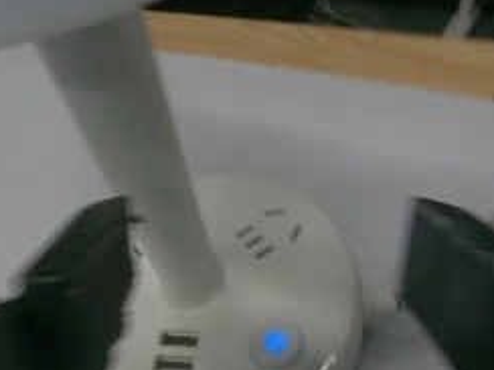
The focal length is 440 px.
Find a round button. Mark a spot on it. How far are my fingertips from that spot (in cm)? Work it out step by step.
Where the fingertips would meet: at (258, 229), depth ≈ 11.2 cm
Round button: at (276, 340), depth ≈ 13.7 cm
Ahead = object depth - fingertip depth = 13.7 - 11.2 = 2.5 cm
Right of the fingertips ≈ 0.8 cm
Down from the fingertips ≈ 3.6 cm
Total distance = √(ahead² + right² + down²) = √(2.5² + 0.8² + 3.6²) = 4.5 cm
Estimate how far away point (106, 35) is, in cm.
8.7
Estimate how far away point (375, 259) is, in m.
0.187
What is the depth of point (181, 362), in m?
0.140
